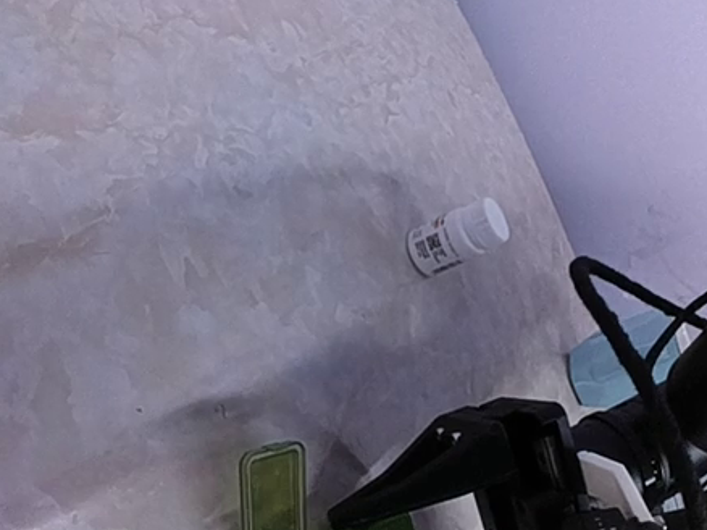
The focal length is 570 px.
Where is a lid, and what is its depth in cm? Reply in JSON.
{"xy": [270, 496], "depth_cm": 18.7}
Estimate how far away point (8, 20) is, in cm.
18.5
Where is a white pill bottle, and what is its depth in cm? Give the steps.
Location: (459, 238)
Edges: (410, 258), (505, 216)
Size in the image = √((505 − 410)² + (258 − 216)²) = 104 px
True size ≈ 6.4 cm
Depth = focal length × true size / size in the image = 570 × 6.4 / 104 = 35.1 cm
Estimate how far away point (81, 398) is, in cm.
17.1
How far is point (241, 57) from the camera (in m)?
0.297
